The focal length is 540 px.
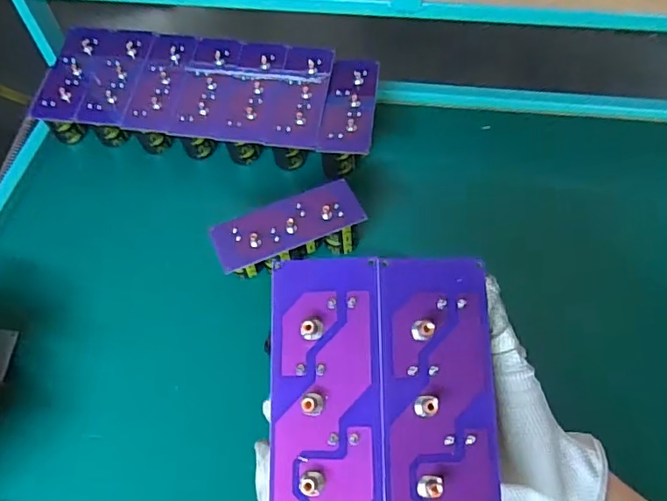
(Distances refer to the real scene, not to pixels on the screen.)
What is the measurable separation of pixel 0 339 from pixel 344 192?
0.341m

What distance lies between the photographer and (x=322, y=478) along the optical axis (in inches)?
9.89

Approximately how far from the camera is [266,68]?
24.27 inches

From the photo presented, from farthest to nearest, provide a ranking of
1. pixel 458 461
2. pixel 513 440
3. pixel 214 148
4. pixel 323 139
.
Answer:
1. pixel 214 148
2. pixel 323 139
3. pixel 513 440
4. pixel 458 461

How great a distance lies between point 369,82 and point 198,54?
0.666 feet

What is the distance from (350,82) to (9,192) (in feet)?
1.283

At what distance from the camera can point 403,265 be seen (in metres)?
0.271

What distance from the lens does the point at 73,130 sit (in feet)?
2.088

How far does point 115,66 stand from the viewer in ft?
2.080

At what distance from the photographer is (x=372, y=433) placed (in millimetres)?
253

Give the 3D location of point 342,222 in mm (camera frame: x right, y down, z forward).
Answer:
(9, -27, 507)

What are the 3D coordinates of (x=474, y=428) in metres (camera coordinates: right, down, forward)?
(0.066, 0.083, 0.254)

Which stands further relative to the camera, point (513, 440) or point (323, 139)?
point (323, 139)

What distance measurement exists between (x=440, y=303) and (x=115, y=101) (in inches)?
19.35

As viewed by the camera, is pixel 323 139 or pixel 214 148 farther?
pixel 214 148

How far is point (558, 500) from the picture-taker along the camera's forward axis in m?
0.282

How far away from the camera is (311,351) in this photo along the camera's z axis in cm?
26.6

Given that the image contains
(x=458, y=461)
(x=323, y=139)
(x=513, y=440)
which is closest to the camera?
(x=458, y=461)

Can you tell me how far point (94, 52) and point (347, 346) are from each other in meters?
0.559

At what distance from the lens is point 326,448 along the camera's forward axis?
0.836ft

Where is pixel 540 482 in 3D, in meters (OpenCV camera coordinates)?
(0.107, 0.120, 0.282)

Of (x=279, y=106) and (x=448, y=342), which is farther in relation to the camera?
(x=279, y=106)

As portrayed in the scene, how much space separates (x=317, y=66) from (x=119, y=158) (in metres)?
0.253
